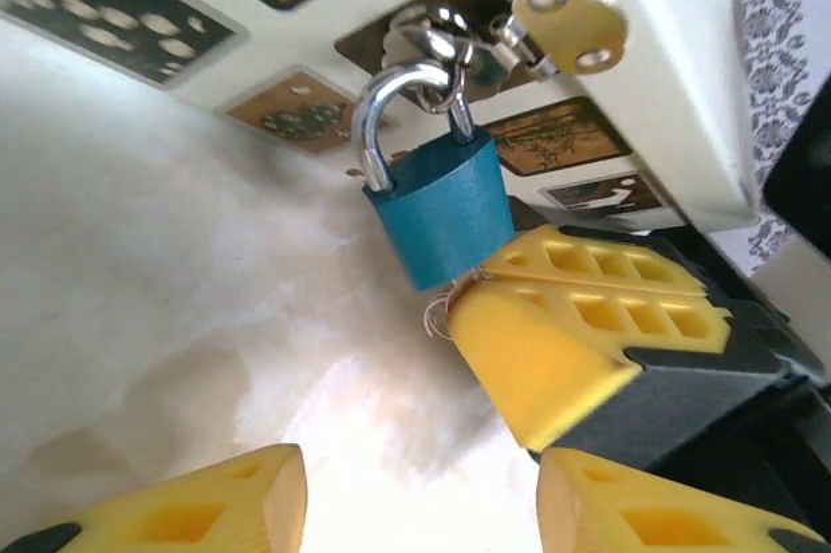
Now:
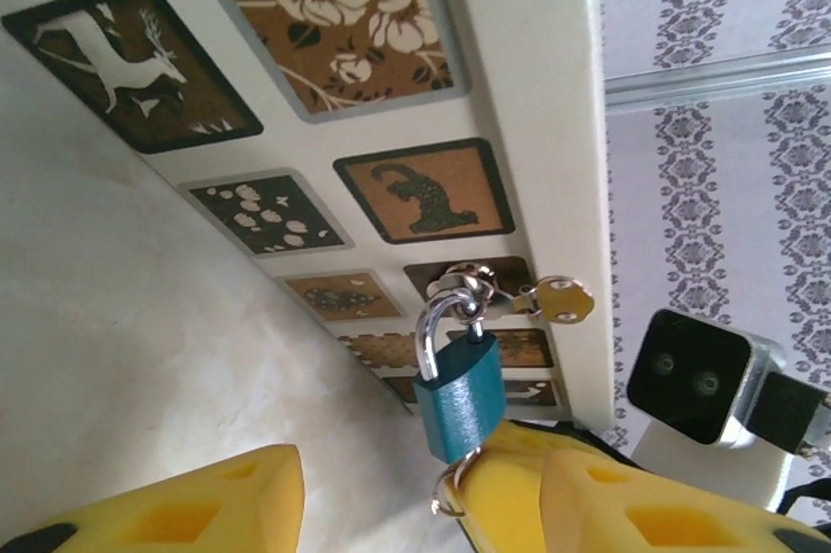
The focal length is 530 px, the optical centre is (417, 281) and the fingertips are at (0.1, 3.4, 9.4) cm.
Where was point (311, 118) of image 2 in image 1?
out of view
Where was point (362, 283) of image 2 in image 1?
[308, 89]
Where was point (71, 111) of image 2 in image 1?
out of view
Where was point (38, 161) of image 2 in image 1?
out of view
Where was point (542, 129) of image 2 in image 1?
out of view
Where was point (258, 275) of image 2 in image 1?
[191, 113]
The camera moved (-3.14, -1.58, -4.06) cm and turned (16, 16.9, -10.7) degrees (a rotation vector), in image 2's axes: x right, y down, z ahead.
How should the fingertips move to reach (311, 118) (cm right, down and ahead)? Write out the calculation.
Same point in image 1: out of view, so can't triangulate
Depth by eye ~ 8.6 cm
Right of the camera = (x - centre x) * depth / focal length = (311 - 417) * 8.6 / 530 = -1.7 cm
Down from the camera = (y - centre y) * depth / focal length = (118 - 281) * 8.6 / 530 = -2.6 cm
Offset = (right, down, depth) - fingertips = (-1.7, -2.6, 8.6) - (0.1, 3.4, 9.4) = (-1.8, -6.0, -0.8) cm
Between the fingers? no
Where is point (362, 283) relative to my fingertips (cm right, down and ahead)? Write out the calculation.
Same point in image 1: (308, 89)
Lens distortion: small
Without the rotation = (308, 89) rotated by (-16, -16.9, 10.7) degrees = (170, 202)
Disparity in x = 170 - 362 = -192 px
Pixels from centre = 170 - 417 = -247 px
Depth = (focal length * move right - pixels from centre * move ahead) / disparity = (530 * (-3.14) - (-247) * (-4.06)) / (-192) = (-1664.2 - 1002.82) / (-192) = -2667.02 / (-192) = 13.9 cm
Right of the camera = (x - centre x) * depth / focal length = (362 - 417) * 13.9 / 530 = -1.4 cm
Down from the camera = (y - centre y) * depth / focal length = (283 - 281) * 13.9 / 530 = 0.1 cm
Offset = (right, down, depth) - fingertips = (-1.4, 0.1, 13.9) - (0.1, 3.4, 9.4) = (-1.5, -3.3, 4.5) cm
Between the fingers? no
